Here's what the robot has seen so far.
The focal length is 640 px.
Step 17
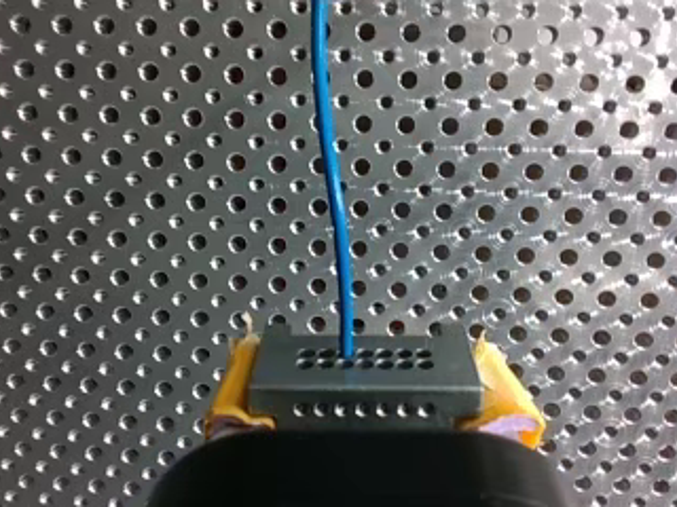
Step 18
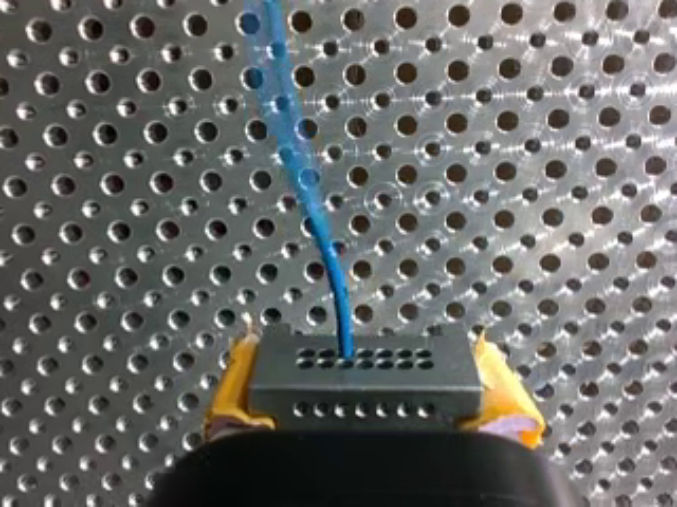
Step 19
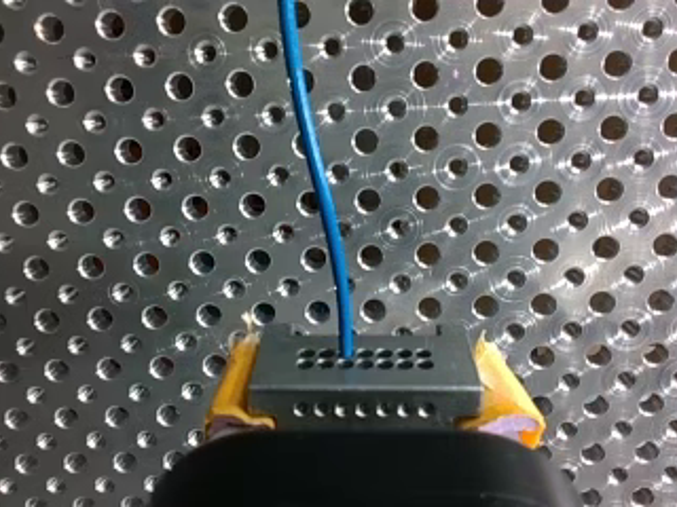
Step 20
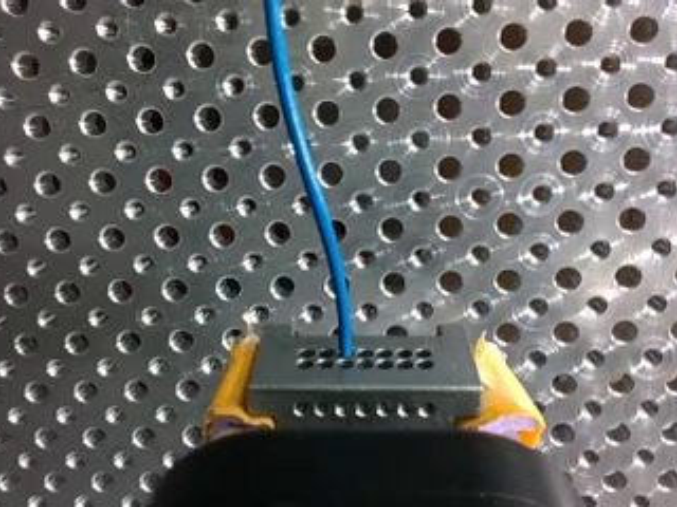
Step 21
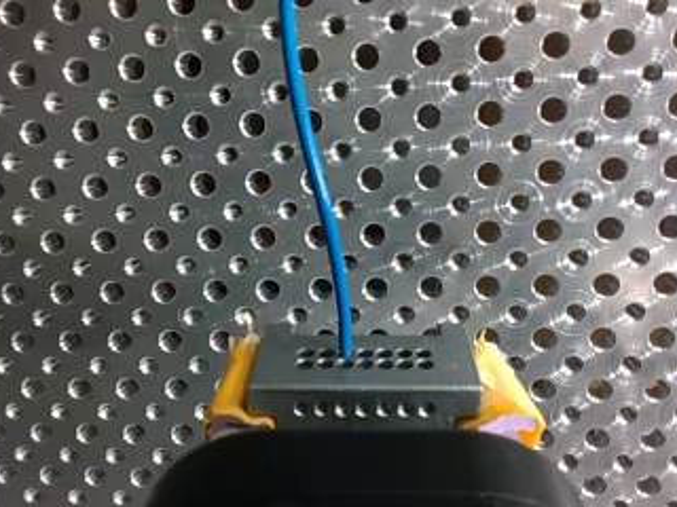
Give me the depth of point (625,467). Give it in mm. 238 mm
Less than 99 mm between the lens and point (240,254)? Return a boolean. false
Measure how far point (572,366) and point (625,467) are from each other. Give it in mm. 46 mm
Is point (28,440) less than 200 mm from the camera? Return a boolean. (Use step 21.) false
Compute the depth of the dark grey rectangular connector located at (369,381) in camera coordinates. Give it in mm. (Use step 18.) 111 mm
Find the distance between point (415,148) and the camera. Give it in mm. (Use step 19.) 213 mm
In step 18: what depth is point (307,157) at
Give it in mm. 260 mm
